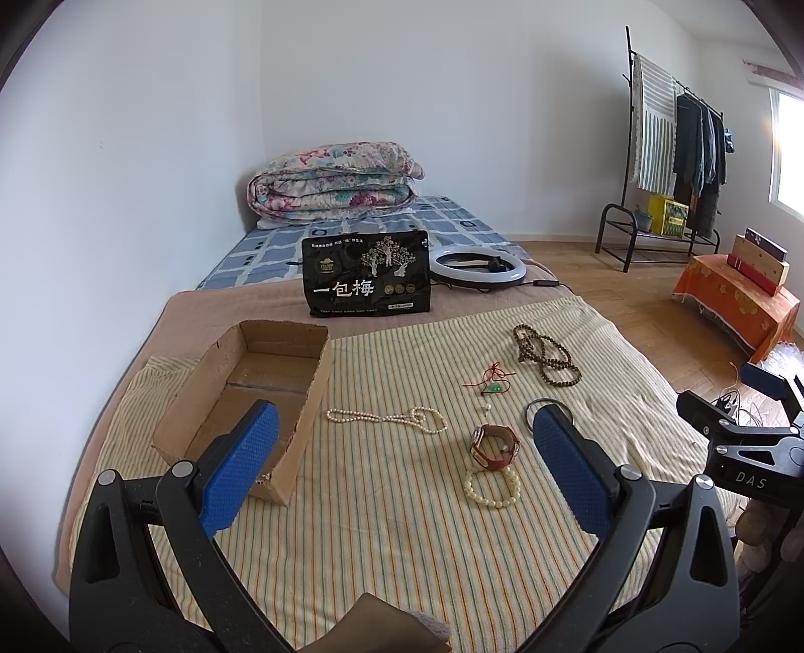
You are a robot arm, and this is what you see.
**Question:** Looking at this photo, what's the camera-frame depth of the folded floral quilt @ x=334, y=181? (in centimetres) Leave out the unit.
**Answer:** 117.0

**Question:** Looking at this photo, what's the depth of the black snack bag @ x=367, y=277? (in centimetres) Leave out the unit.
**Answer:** 56.2

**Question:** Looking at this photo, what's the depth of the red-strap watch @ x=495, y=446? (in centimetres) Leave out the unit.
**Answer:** 33.1

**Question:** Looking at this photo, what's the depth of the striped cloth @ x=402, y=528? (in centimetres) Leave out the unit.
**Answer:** 25.1

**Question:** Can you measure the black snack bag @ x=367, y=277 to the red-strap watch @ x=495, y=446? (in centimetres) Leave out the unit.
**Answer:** 36.7

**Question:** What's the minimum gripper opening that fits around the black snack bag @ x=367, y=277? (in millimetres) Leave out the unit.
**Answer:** 152

